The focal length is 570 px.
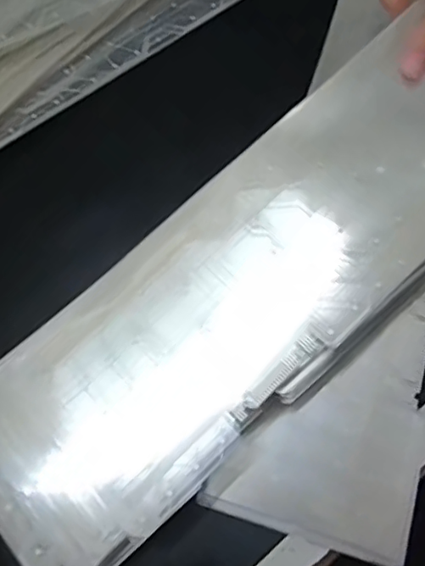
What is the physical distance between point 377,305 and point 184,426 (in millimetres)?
122

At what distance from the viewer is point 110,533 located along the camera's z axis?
0.963ft

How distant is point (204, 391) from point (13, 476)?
115 mm

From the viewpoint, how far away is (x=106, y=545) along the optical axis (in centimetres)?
29.4

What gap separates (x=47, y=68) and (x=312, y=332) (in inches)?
10.57

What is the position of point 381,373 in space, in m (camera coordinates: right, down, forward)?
(0.096, 0.051, 0.325)

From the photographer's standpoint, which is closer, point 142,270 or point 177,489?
point 177,489

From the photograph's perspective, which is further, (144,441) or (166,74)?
(166,74)

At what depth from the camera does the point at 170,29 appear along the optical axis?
411mm

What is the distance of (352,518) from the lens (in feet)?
1.01

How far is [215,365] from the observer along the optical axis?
0.31m

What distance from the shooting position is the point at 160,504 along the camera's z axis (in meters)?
0.29

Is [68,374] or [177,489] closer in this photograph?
[177,489]

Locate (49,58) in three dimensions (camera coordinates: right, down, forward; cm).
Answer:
(-11.8, -16.3, 40.0)

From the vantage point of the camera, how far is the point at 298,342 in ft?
1.00

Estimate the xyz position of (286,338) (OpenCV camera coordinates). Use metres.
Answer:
(0.040, 0.029, 0.305)

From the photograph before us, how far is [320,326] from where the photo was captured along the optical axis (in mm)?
306

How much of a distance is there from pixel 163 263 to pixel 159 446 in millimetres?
103

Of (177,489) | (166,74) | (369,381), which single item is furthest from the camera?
(166,74)

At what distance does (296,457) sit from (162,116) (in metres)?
0.42

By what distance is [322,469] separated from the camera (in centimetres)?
31.6

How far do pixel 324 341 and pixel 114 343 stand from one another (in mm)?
118

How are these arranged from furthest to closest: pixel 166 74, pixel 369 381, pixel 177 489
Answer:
pixel 166 74 → pixel 369 381 → pixel 177 489
